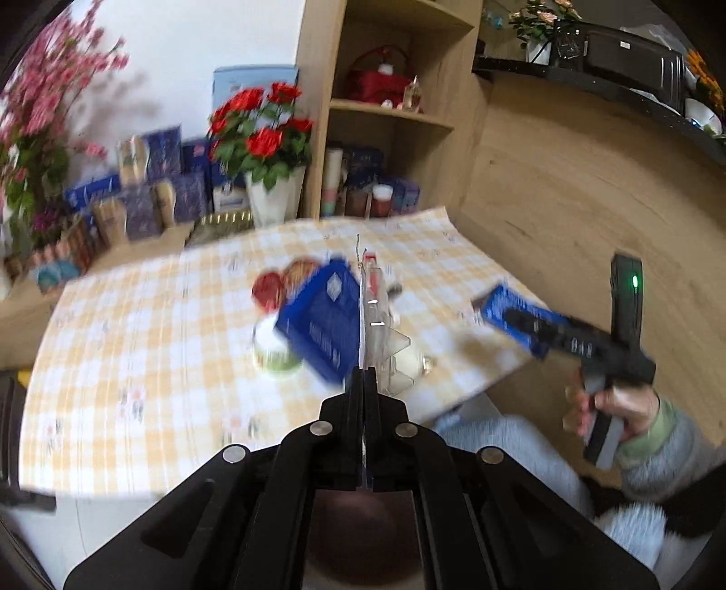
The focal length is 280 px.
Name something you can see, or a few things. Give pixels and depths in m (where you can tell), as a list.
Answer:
- green-rimmed cup [275, 354]: 0.369 m
- thin clear plastic package [379, 318]

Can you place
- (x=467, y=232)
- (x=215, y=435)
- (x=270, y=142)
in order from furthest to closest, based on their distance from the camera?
(x=467, y=232) → (x=270, y=142) → (x=215, y=435)

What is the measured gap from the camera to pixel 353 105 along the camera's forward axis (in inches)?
22.23

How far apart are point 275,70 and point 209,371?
34.39 inches

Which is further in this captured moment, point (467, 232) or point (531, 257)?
point (467, 232)

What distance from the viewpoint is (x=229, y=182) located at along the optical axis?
801 millimetres

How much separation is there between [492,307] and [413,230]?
2.035 feet

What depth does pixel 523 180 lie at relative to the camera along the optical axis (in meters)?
0.678

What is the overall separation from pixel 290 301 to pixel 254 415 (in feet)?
0.533

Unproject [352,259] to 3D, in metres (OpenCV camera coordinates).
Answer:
(-0.020, -0.099, 0.657)

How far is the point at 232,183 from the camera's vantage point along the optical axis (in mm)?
808

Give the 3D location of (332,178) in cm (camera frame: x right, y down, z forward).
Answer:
(-8.1, -34.7, 73.0)

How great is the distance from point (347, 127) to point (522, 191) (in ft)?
2.165

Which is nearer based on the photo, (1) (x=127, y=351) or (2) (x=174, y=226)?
(1) (x=127, y=351)

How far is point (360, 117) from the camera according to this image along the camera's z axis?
0.891 m

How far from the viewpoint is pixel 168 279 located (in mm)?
511

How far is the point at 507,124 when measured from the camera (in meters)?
0.653

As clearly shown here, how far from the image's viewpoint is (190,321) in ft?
1.436
